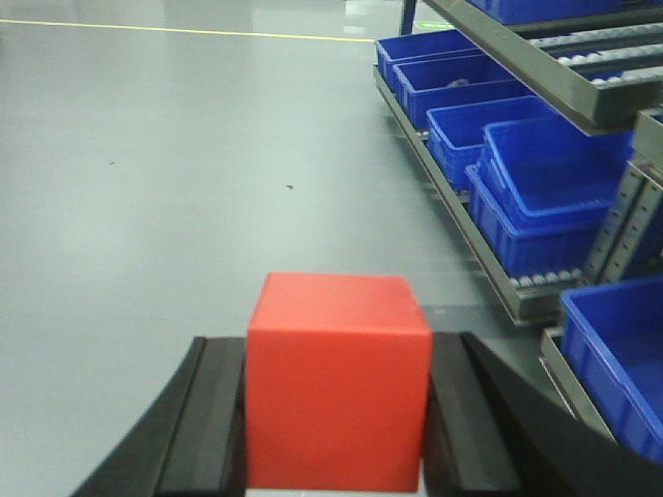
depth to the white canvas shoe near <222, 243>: no white canvas shoe in this image
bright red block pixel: <337, 383>
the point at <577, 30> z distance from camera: 1.30 m
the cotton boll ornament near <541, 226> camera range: not in the image
